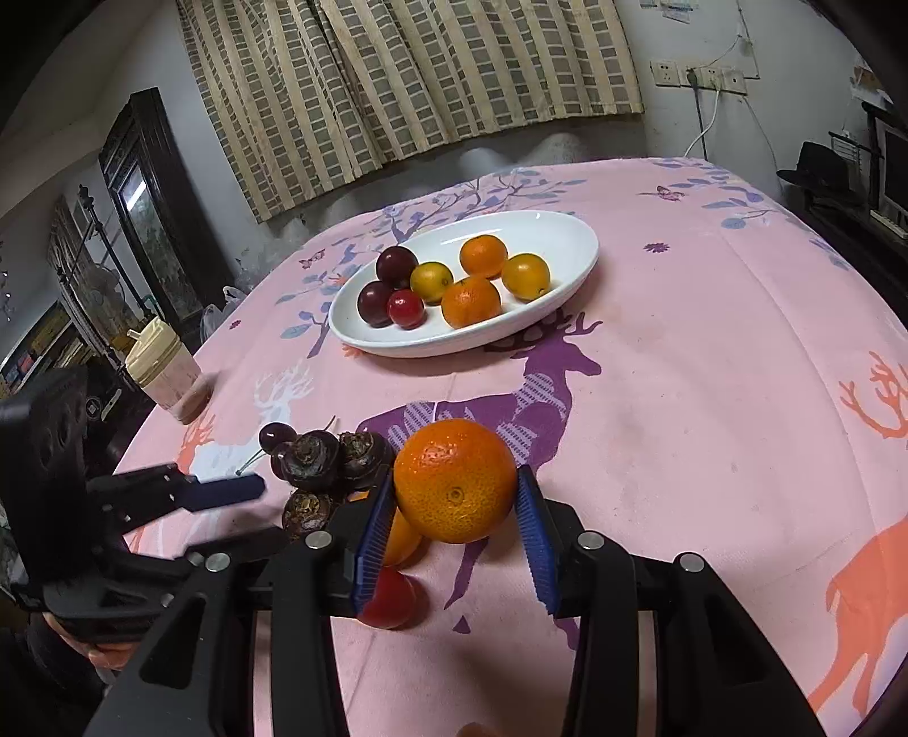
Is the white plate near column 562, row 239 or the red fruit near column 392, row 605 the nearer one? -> red fruit
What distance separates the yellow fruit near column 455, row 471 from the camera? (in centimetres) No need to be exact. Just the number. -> 10
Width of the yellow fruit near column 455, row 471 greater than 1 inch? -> Yep.
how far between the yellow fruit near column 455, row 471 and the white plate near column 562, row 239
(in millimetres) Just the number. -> 292
